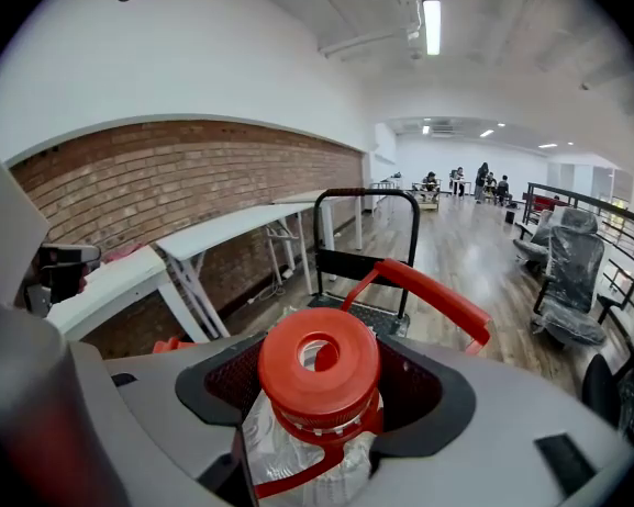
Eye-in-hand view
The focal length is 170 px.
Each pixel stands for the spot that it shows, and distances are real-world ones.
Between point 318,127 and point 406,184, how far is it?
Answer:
approximately 4.41 meters
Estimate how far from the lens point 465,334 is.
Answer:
approximately 0.77 meters
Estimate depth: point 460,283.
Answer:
approximately 1.19 meters
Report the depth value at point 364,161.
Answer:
approximately 3.33 meters
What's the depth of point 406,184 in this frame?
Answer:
approximately 4.84 meters
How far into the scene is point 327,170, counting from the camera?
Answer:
approximately 2.23 meters
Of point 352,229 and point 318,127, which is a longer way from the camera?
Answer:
point 352,229
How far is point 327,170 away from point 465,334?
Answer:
approximately 2.37 meters
